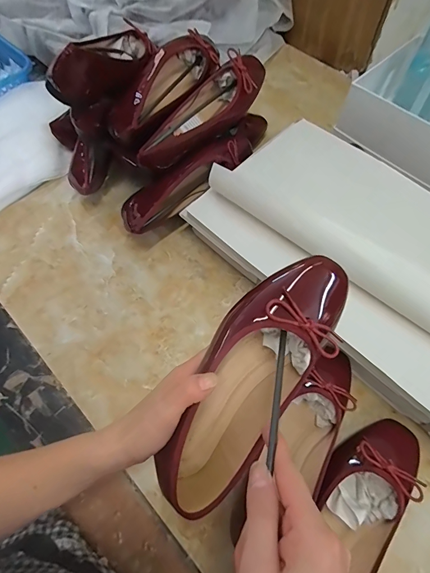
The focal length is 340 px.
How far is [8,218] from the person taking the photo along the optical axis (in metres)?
0.550

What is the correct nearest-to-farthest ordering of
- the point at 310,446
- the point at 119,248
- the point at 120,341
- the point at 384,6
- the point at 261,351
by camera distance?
1. the point at 261,351
2. the point at 310,446
3. the point at 120,341
4. the point at 119,248
5. the point at 384,6

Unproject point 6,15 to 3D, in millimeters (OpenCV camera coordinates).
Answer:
(-491, -637, 792)

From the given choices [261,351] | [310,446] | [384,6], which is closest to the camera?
[261,351]

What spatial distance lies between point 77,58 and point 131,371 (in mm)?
370

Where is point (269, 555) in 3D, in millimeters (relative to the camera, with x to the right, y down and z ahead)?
(30, 148, 185)

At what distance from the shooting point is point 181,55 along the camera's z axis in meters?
0.509

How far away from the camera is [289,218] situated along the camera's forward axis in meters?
0.486

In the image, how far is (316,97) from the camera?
0.676 metres

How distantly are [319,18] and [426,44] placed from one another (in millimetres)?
301

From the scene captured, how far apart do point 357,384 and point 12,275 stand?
51.7 centimetres

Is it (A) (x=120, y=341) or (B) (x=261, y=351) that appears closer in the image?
(B) (x=261, y=351)

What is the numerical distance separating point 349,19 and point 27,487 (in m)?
0.911

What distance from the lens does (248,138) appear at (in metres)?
0.591

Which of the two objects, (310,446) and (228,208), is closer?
(310,446)

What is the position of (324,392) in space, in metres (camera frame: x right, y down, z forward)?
(0.124, 0.119, 0.379)

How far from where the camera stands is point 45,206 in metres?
0.565

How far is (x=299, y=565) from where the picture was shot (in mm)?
179

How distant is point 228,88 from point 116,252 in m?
0.301

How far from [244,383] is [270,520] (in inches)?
4.90

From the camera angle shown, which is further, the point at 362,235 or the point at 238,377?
the point at 362,235

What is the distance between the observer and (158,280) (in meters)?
0.499

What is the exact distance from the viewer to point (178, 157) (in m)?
0.497
